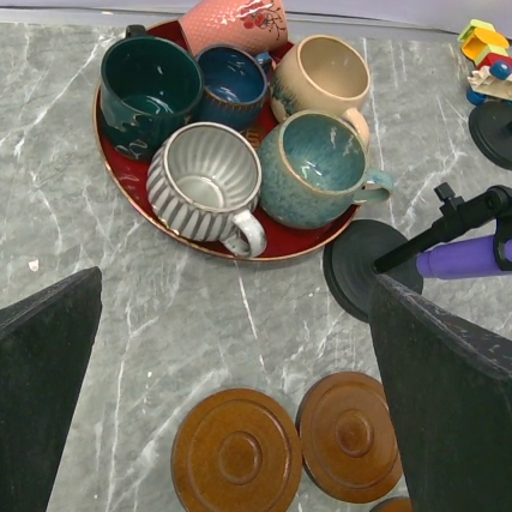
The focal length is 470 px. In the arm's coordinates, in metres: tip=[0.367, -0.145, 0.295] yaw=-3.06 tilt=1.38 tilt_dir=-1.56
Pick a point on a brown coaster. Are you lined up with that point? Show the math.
Brown coaster: pixel (236, 457)
Spot straight below the gripper: (134, 398)
Offset right in the picture ≈ 0.087 m
Offset up in the picture ≈ -0.042 m
Picture right, in the arm's axes = (cos(yaw), sin(yaw)) = (cos(-3.06), sin(-3.06)) = (-0.997, -0.082)
Picture up, in the arm's axes = (-sin(yaw), cos(yaw)) = (0.082, -0.997)
Move = offset right * picture right + offset up * picture up = 0.087 * (-0.997, -0.082) + (-0.042) * (0.082, -0.997) = (-0.090, 0.035) m
Target = tip + move = (0.367, -0.145) + (-0.090, 0.035) = (0.277, -0.110) m
Distance to move = sqrt((-0.090)^2 + 0.035^2) = 0.097 m
Lined up (within 0.02 m)? 0.097 >= 0.02, so no
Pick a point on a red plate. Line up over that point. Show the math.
Red plate: pixel (287, 242)
Spot straight below the gripper: (134, 398)
Offset right in the picture ≈ 0.129 m
Offset up in the picture ≈ 0.153 m
Picture right, in the arm's axes = (cos(yaw), sin(yaw)) = (cos(-3.06), sin(-3.06)) = (-0.997, -0.082)
Picture up, in the arm's axes = (-sin(yaw), cos(yaw)) = (0.082, -0.997)
Move = offset right * picture right + offset up * picture up = 0.129 * (-0.997, -0.082) + 0.153 * (0.082, -0.997) = (-0.116, -0.163) m
Target = tip + move = (0.367, -0.145) + (-0.116, -0.163) = (0.251, -0.308) m
Distance to move = sqrt((-0.116)^2 + (-0.163)^2) = 0.200 m
Lined up before the move (within 0.02 m)? 0.200 >= 0.02, so no
